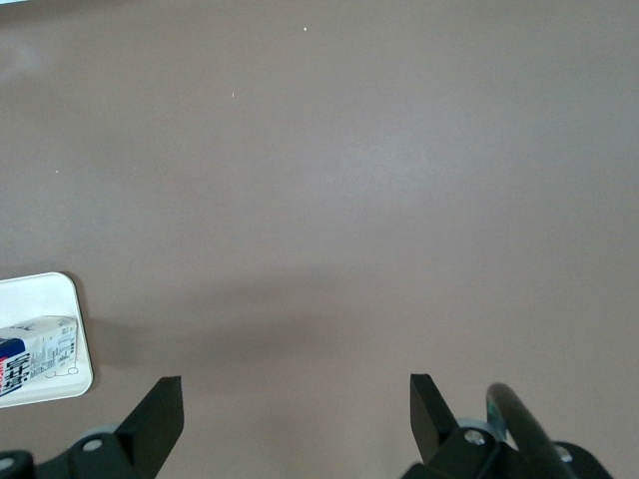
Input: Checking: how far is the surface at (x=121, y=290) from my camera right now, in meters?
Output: Depth: 0.667 m.
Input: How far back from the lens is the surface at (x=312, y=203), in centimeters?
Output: I'd say 64.4 cm.
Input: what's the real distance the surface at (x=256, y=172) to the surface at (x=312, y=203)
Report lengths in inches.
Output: roughly 4.2 in
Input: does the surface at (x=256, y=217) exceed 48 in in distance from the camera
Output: No.
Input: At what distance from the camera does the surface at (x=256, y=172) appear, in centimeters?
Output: Somewhere near 64.4 cm.
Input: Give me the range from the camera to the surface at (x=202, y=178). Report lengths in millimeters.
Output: Close to 648 mm.
